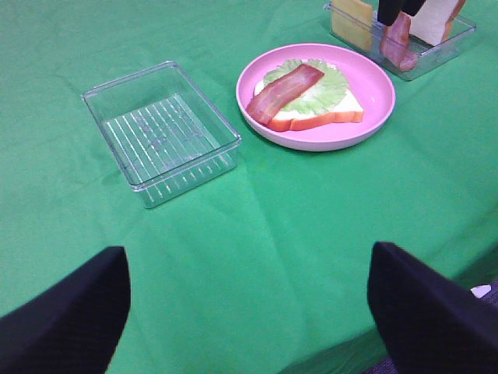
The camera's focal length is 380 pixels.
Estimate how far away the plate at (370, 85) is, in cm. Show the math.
Actual span ~ 20.7 cm
Edge pixels: (236, 97), (394, 97)
Span in the image = 394 - 236 = 158 px
Depth = focal length * actual span / span in the image = 380 * 20.7 / 158 = 49.8 cm
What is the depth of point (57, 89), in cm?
58.5
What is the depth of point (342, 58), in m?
0.57
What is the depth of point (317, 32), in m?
0.67
